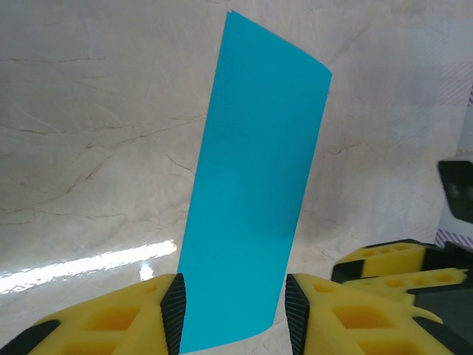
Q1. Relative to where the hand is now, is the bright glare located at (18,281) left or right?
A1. Left.

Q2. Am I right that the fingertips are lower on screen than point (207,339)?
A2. No.

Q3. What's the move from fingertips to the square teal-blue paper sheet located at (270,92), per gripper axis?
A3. Right by 2.2 centimeters; up by 4.3 centimeters; forward by 11.1 centimeters.

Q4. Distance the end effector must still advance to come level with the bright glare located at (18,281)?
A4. 1.1 centimeters.

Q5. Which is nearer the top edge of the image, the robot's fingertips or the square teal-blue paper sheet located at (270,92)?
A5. The square teal-blue paper sheet located at (270,92).

